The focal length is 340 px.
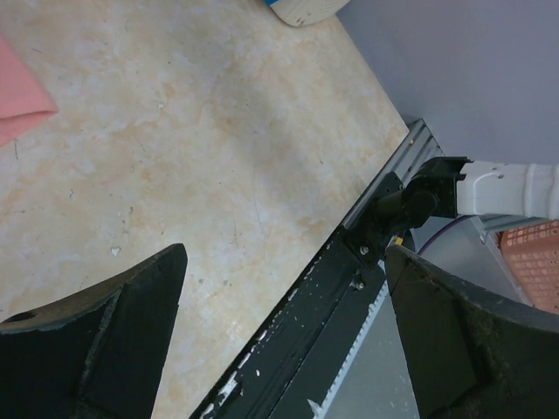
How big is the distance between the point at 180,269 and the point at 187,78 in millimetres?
341

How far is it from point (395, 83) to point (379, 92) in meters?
0.079

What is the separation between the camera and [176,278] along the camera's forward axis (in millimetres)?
139

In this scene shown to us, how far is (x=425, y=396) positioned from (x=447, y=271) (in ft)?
1.998

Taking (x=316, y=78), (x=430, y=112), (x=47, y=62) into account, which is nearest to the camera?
(x=47, y=62)

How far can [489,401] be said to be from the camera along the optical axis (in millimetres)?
73

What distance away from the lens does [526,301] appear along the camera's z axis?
31.65 inches

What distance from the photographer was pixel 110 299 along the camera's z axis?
3.53 inches

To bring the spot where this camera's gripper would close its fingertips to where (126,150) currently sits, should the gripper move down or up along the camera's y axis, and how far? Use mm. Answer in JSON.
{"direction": "up", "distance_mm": 81}

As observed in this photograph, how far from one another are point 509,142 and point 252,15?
56.0 cm

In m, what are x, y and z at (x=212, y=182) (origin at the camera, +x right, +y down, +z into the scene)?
(-0.084, -0.032, 0.402)

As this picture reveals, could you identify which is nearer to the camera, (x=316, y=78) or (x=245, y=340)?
(x=245, y=340)

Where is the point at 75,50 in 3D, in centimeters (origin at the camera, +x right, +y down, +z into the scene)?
(-21.4, -16.4, 34.6)

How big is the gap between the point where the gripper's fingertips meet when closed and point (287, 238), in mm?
298

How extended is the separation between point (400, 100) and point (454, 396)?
0.756 metres

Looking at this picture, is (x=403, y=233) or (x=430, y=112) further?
(x=430, y=112)

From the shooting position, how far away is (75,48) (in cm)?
34.7

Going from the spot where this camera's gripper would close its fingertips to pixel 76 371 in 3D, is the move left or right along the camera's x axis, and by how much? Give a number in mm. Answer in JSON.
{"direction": "left", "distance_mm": 47}

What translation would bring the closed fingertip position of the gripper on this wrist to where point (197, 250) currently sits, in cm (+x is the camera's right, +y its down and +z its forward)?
(-9.4, 2.5, 21.9)

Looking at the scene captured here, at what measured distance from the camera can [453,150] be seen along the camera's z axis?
763 millimetres

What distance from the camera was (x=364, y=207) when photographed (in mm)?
549

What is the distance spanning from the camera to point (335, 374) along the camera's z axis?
428 mm

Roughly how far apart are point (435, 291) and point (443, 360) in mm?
19

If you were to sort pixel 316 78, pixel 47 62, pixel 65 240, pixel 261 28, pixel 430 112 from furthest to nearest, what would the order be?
1. pixel 430 112
2. pixel 316 78
3. pixel 261 28
4. pixel 47 62
5. pixel 65 240

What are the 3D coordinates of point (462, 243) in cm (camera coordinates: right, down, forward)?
(37.6, 7.0, 71.4)

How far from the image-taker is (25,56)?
1.041 feet
